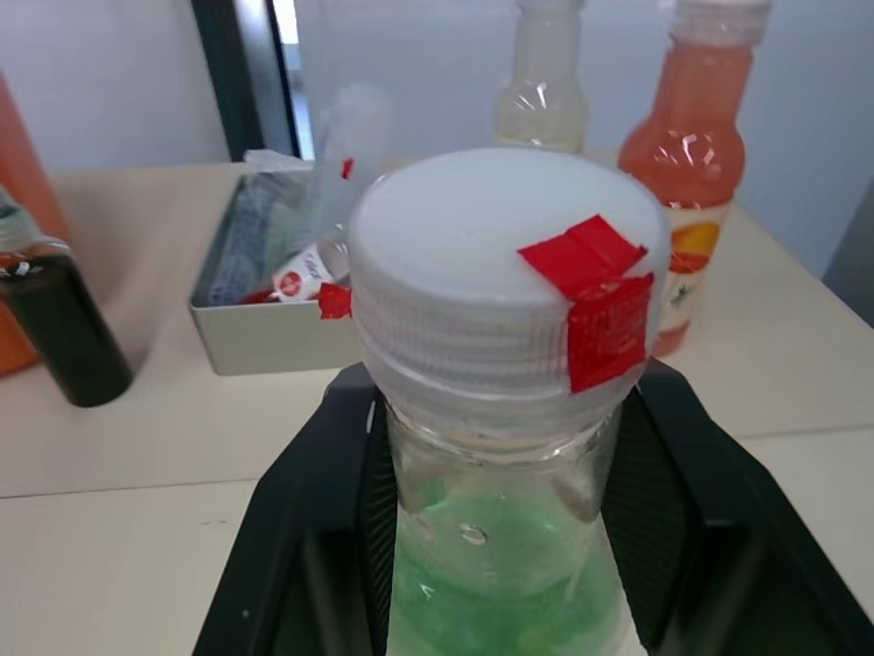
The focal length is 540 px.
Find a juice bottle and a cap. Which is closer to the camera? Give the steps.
Juice bottle: pixel (684, 151), depth ≈ 26.9 cm
Cap: pixel (462, 327), depth ≈ 5.4 cm
Depths: 5.4 < 26.9
Answer: cap
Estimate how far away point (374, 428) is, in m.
0.068
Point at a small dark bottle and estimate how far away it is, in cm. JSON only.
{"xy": [44, 290], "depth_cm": 27.0}
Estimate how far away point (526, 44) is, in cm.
30.1
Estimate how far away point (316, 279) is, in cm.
30.7
